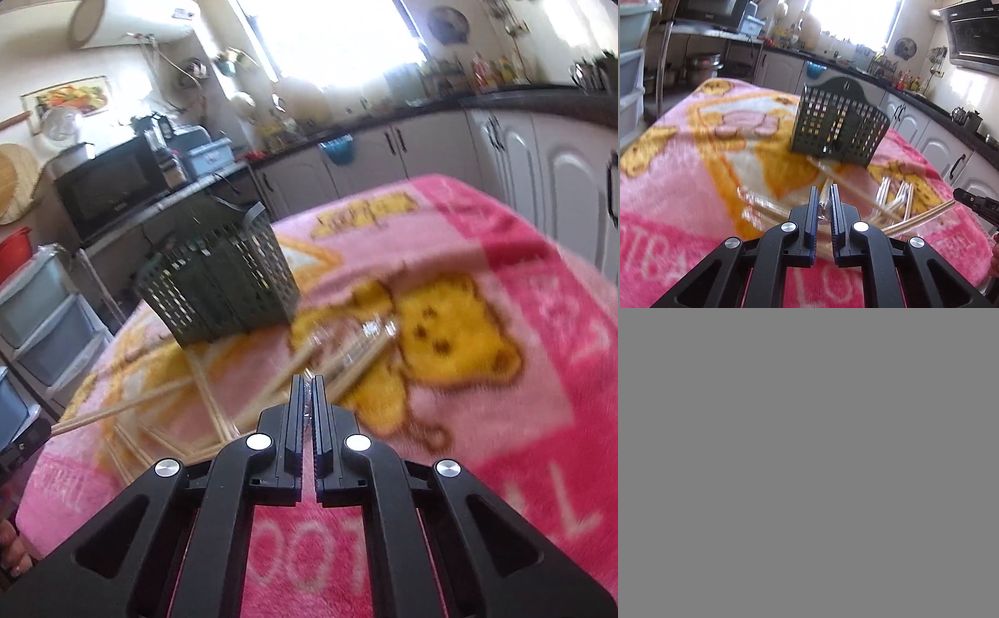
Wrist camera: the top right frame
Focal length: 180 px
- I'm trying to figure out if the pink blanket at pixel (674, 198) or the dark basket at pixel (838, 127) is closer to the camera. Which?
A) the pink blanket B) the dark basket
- A
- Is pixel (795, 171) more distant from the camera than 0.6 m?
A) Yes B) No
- B
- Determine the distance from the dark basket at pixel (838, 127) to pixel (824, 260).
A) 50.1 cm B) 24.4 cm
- B
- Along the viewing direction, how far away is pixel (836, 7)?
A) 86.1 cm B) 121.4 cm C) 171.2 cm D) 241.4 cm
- C
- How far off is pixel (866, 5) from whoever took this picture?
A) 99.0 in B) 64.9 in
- B
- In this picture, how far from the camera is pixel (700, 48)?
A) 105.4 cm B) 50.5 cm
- A
